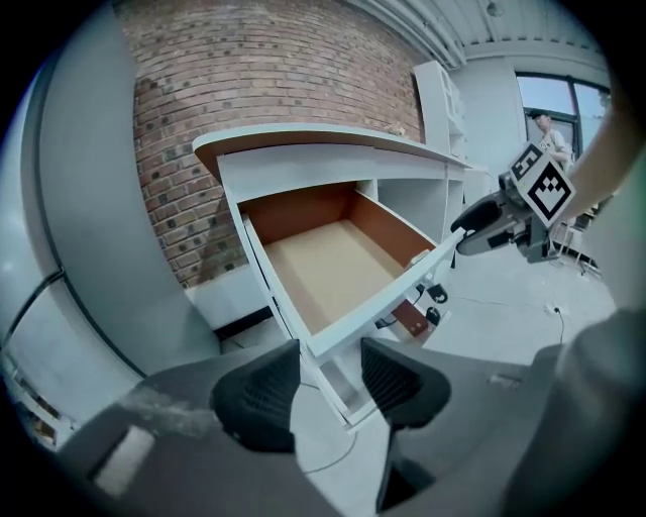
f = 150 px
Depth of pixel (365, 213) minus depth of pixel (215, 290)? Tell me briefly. Roughly -0.29 m.
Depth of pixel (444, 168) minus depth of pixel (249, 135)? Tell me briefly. Roughly 0.37 m.
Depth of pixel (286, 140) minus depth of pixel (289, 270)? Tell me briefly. Roughly -0.12 m.
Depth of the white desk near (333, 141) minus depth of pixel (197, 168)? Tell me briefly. Roughly -0.24 m.
